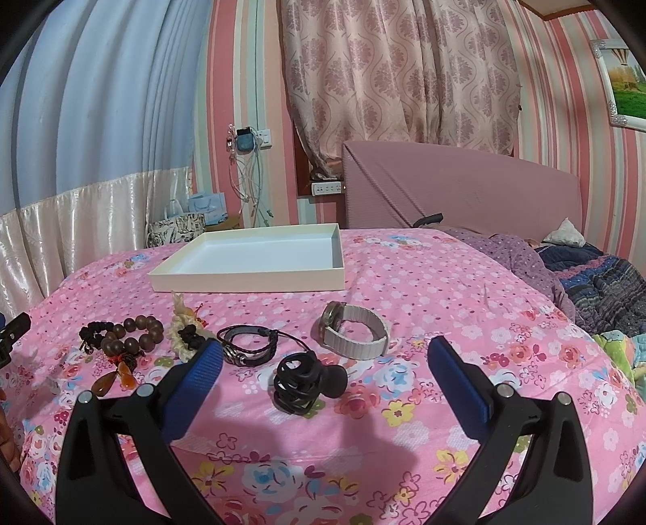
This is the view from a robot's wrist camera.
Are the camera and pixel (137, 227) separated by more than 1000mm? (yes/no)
no
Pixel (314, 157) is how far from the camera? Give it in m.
Roughly 1.095m from the viewpoint.
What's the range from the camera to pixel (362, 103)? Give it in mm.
That's 1018mm.
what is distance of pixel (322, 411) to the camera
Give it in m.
It's roughly 0.166m from the lens.
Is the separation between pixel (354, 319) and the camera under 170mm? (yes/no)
no
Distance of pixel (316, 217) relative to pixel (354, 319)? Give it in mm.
roughly 1015mm
